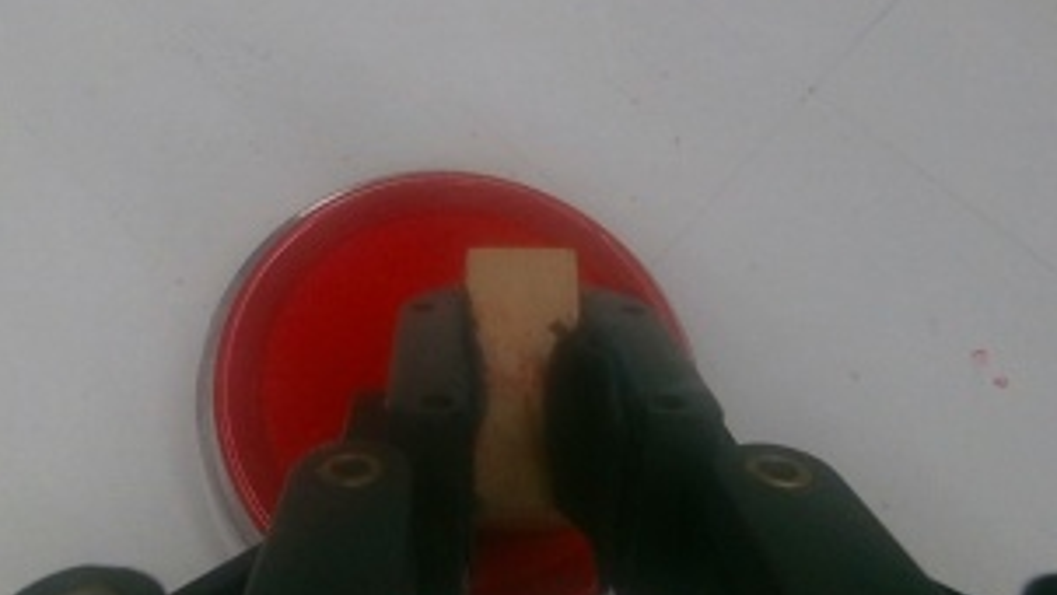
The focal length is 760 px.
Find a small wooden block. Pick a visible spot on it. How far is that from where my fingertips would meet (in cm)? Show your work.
Where the fingertips would meet: pixel (517, 376), depth: about 11.2 cm
Small wooden block: pixel (523, 278), depth: about 9.6 cm
Forward = object depth - fingertip depth = 9.6 - 11.2 = -1.6 cm
Right of the fingertips: about 0.0 cm
Down from the fingertips: about -1.3 cm
Straight-line distance = sqrt(forward^2 + right^2 + down^2) = sqrt((-1.6)^2 + 0.0^2 + (-1.3)^2) = 2.1 cm
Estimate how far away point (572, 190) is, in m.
0.155
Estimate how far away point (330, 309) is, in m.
0.122
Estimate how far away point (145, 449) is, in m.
0.123
